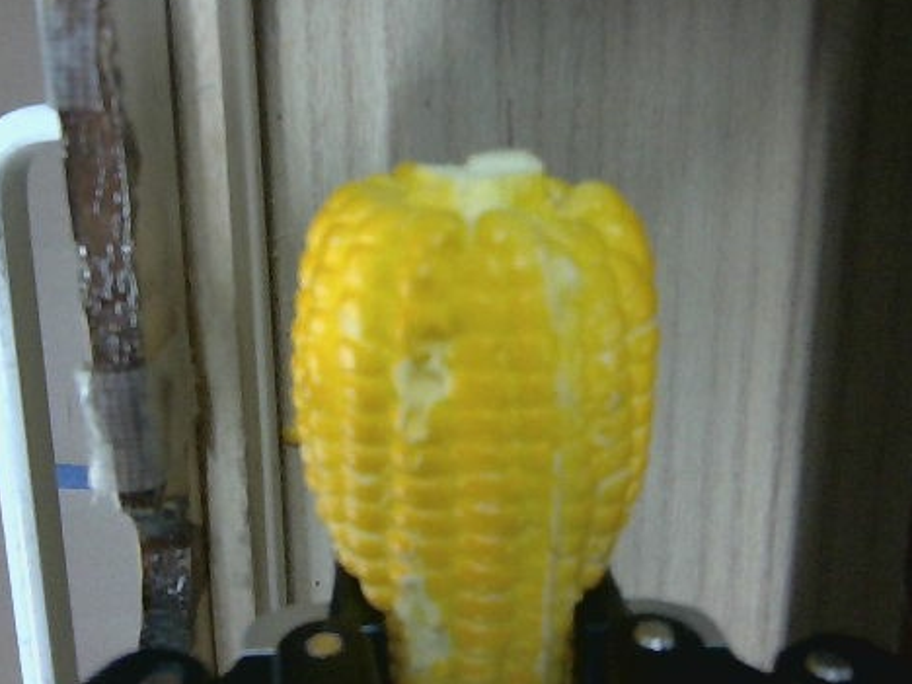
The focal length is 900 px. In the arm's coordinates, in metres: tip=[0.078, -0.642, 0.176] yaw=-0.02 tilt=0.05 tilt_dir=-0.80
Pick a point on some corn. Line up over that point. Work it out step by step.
Corn: at (474, 342)
Going straight down, the gripper lands at: (436, 440)
Error right in the picture ≈ -0.003 m
Error up in the picture ≈ 0.052 m
Picture right, in the arm's axes = (cos(yaw), sin(yaw)) = (cos(-0.02), sin(-0.02)) = (1.000, -0.020)
Picture up, in the arm's axes = (-sin(yaw), cos(yaw)) = (0.020, 1.000)
Move = error right × picture right + error up × picture up = -0.003 × (1.000, -0.020) + 0.052 × (0.020, 1.000) = (-0.002, 0.052) m
Goal = tip + move = (0.078, -0.642) + (-0.002, 0.052) = (0.076, -0.590) m
Distance to move = √((-0.002)² + 0.052²) = 0.052 m
Lined up already (within 0.02 m)? 0.052 ≥ 0.02, so no
